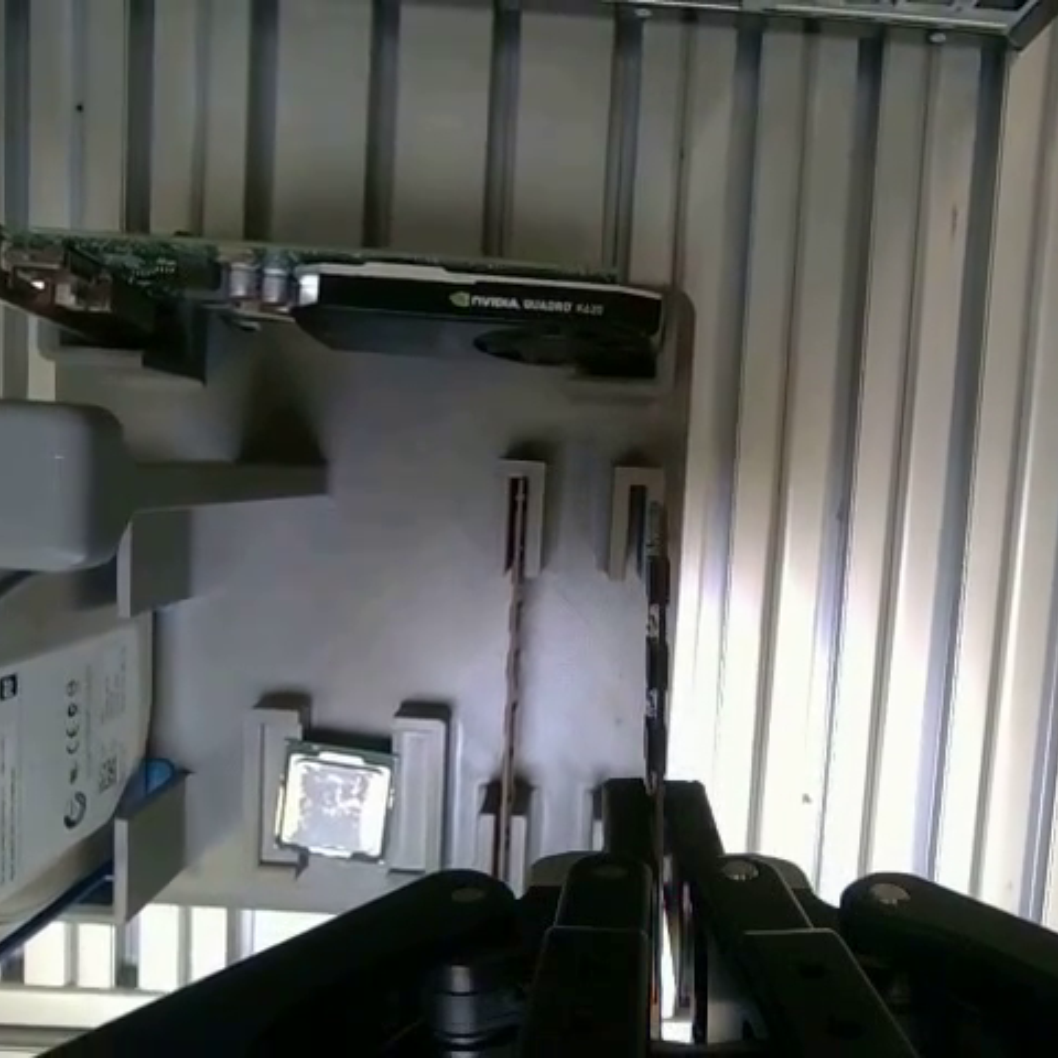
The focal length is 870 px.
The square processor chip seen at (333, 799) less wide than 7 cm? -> Yes.
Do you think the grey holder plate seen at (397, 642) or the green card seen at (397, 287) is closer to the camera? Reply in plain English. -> Between the green card seen at (397, 287) and the grey holder plate seen at (397, 642), the nearer to the camera turns out to be the green card.
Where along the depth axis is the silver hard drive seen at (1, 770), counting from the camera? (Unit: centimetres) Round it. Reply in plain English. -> The depth of the silver hard drive seen at (1, 770) is 21 cm.
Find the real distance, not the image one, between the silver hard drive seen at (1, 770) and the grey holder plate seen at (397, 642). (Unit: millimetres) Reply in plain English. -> The distance separating the silver hard drive seen at (1, 770) and the grey holder plate seen at (397, 642) is roughly 112 mm.
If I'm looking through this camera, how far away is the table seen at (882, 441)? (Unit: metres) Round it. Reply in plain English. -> In this image, the depth of the table seen at (882, 441) is roughly 0.29 m.
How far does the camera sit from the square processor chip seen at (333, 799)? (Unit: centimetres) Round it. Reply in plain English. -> Along the camera's viewing axis, the square processor chip seen at (333, 799) is 28 cm out.
